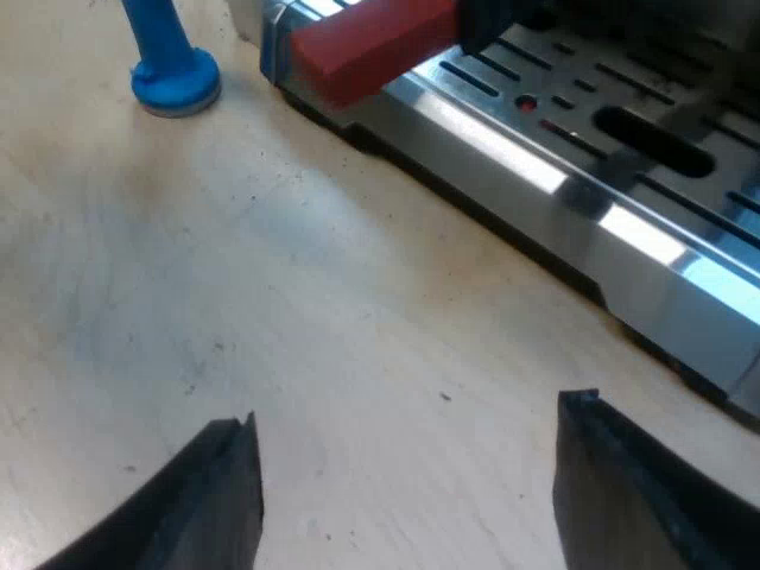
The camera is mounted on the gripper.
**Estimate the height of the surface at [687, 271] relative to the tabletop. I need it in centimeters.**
5.2 centimetres

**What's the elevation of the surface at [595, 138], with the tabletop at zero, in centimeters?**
5.6 centimetres

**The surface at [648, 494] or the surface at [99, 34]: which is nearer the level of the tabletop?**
The surface at [99, 34]

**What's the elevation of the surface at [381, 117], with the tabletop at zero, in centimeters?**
3.3 centimetres

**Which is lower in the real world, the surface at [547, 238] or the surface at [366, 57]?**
The surface at [547, 238]

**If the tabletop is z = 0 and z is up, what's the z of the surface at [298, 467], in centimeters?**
0.0 centimetres

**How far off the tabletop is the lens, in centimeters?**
27.4 centimetres

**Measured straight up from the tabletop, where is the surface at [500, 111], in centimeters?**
5.5 centimetres

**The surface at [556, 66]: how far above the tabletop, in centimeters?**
5.5 centimetres

